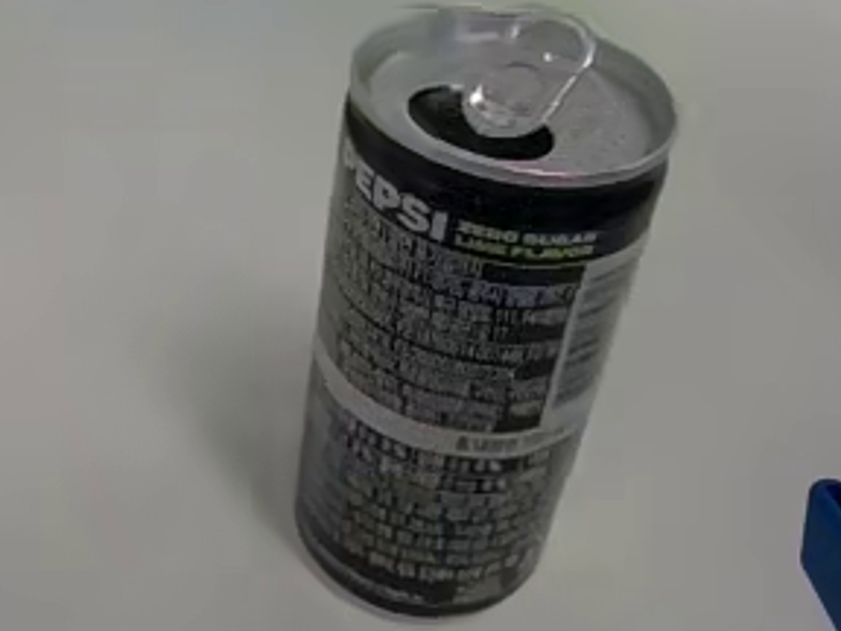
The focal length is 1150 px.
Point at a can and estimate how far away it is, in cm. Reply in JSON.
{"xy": [486, 232], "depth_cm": 16.7}
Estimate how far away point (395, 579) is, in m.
0.21
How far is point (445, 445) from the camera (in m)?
0.19
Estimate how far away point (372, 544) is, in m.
0.21
